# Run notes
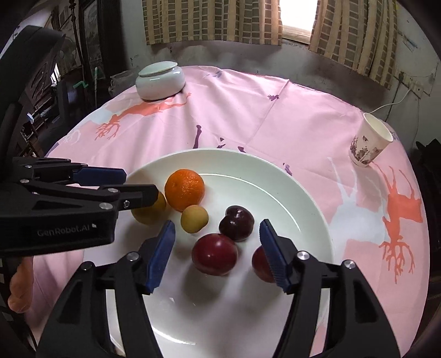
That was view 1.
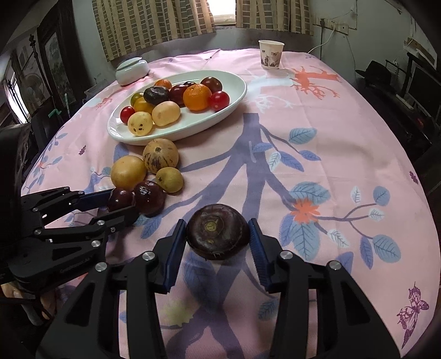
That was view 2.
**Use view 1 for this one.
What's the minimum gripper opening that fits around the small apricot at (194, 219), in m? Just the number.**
0.029

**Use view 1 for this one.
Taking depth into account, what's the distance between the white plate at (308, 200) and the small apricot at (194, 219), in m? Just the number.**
0.120

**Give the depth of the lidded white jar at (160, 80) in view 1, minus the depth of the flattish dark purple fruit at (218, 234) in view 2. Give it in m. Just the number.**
0.245

